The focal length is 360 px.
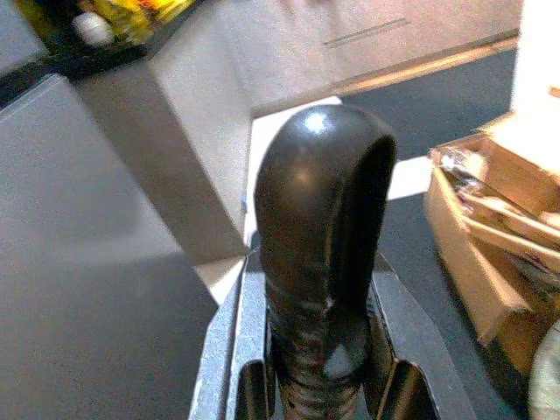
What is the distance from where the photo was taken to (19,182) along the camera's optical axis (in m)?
0.46

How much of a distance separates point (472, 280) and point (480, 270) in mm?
55

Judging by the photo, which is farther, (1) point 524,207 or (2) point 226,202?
(2) point 226,202

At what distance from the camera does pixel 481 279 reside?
736mm

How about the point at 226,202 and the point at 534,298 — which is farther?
the point at 226,202

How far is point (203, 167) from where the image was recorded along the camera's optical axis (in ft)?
3.58

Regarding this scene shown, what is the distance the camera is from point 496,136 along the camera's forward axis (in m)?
0.70

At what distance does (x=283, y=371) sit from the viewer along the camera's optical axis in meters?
0.07

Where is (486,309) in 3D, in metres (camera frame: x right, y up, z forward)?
(0.422, -0.214, 0.732)

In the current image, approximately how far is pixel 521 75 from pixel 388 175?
141.9cm

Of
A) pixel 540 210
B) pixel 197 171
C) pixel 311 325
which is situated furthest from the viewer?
pixel 197 171

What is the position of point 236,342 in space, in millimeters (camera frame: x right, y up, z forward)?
(-9, -26, 68)

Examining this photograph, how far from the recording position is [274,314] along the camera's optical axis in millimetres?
65

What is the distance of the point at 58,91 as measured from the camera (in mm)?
558

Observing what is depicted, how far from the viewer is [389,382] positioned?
0.07 m

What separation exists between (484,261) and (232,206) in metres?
0.84

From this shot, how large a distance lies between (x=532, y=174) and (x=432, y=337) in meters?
0.72

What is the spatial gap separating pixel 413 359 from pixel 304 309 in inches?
0.90

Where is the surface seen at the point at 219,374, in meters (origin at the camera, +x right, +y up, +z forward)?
(-0.011, -0.030, 0.064)

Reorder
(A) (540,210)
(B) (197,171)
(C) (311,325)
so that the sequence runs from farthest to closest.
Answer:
(B) (197,171)
(A) (540,210)
(C) (311,325)

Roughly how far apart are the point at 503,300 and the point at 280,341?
0.74 metres

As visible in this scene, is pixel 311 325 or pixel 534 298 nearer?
pixel 311 325

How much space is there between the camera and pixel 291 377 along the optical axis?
7.4 centimetres
